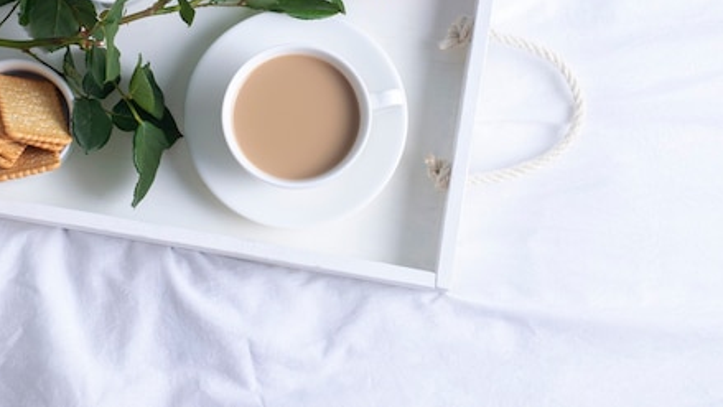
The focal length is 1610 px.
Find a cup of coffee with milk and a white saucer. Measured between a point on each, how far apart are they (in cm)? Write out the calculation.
Cup of coffee with milk: at (300, 116), depth ≈ 115.4 cm
White saucer: at (265, 193), depth ≈ 116.4 cm
Offset in the image plane ≈ 6.1 cm
Depth offset = 116.4 - 115.4 = 1.0 cm
Total distance = √(offset in the image plane² + depth offset²) = √(6.1² + 1.0²) = 6.2 cm
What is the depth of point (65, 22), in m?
1.129
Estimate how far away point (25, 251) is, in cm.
123.4
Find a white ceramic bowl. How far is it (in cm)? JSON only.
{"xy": [18, 71], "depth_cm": 115.4}
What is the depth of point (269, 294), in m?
1.238
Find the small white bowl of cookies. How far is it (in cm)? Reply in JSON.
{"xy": [13, 119], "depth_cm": 110.8}
